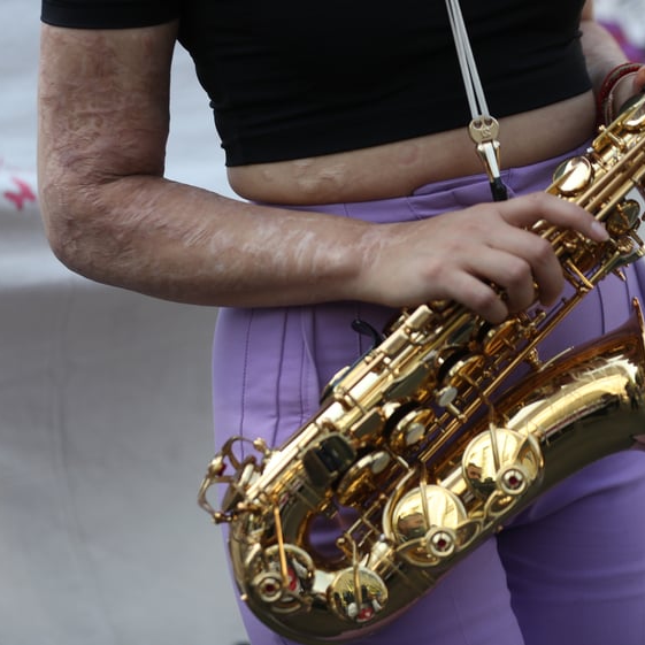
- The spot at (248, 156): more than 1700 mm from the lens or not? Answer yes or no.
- No
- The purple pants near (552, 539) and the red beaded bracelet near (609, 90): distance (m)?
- 0.356 m
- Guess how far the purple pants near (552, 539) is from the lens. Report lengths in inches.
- 46.8 in
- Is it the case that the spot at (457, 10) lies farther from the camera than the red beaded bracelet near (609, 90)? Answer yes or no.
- No
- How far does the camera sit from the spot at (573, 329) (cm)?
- 118.9 cm
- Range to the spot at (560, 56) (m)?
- 1.179 m
